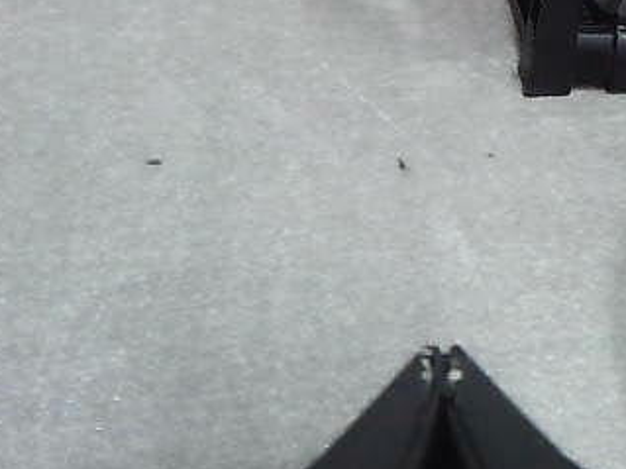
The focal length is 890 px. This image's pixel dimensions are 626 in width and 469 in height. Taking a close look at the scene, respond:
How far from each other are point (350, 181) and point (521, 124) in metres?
0.063

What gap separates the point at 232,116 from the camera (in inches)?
11.32

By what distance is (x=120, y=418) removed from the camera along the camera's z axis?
21.5 cm

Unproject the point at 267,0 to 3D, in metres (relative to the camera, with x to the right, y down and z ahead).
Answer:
(-0.017, -0.087, 0.333)

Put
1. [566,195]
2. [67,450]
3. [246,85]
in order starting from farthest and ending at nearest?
[246,85]
[566,195]
[67,450]

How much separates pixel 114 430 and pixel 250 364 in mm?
34

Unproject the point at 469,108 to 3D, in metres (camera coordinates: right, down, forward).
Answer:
(0.052, -0.042, 0.290)

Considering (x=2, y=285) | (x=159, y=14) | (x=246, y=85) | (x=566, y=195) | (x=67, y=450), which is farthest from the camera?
(x=159, y=14)

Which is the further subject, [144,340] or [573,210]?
[573,210]

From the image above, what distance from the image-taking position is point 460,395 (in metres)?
0.111

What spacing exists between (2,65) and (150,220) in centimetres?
8.8

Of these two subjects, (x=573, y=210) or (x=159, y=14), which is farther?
(x=159, y=14)

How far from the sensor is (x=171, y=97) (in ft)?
0.966

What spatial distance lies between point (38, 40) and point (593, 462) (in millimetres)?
225

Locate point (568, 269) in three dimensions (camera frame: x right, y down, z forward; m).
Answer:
(0.071, 0.010, 0.242)

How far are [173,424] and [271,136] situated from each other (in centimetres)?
10.2

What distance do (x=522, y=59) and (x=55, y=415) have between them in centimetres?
18.2

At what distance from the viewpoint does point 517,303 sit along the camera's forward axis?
235 mm

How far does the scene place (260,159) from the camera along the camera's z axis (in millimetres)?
274

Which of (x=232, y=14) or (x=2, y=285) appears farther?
(x=232, y=14)

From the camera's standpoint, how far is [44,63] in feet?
1.002

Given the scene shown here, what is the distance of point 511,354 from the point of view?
0.224 m

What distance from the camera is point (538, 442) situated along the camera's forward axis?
9.7cm
